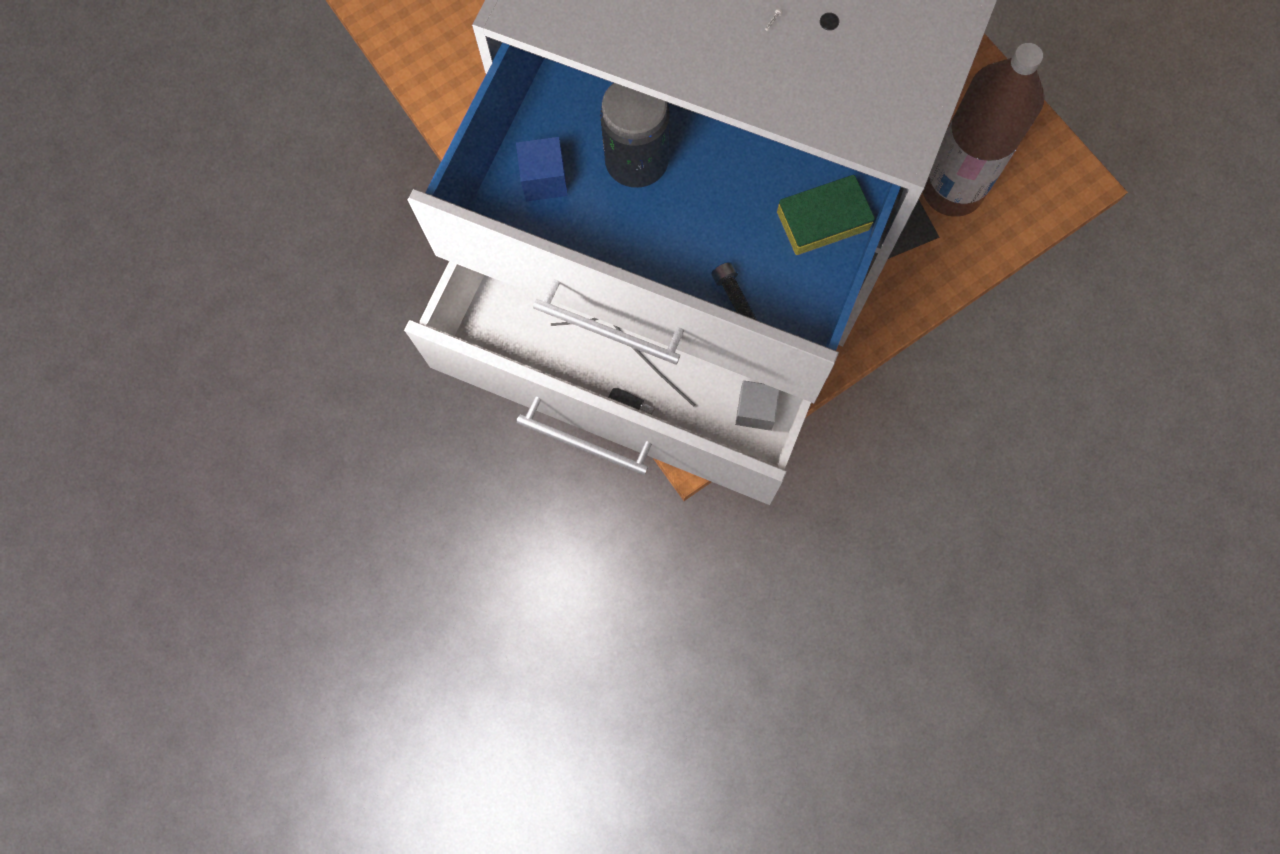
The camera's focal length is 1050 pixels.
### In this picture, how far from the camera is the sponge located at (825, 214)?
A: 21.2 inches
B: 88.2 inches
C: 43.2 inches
C

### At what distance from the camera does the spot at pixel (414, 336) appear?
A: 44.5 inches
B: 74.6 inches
A

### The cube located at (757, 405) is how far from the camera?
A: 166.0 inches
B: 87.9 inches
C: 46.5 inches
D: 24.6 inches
C

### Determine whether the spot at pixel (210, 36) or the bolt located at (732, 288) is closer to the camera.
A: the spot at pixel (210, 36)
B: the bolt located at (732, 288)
B

